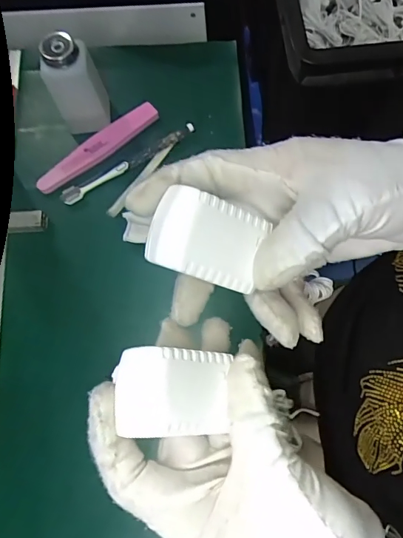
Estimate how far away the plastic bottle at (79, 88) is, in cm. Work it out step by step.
Edges: (50, 32), (96, 131)
True size ≈ 12.9 cm
Apparent size = √((96 - 50)² + (131 - 32)²) = 109 px
Focal length ≈ 440 px
Depth = focal length · true size / apparent size = 440 · 12.9 / 109 = 52.1 cm
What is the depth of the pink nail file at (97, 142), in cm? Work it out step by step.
Edges: (40, 191), (153, 106)
True size ≈ 17.8 cm
Apparent size = √((153 - 40)² + (191 - 106)²) = 141 px
Depth = focal length · true size / apparent size = 440 · 17.8 / 141 = 55.5 cm
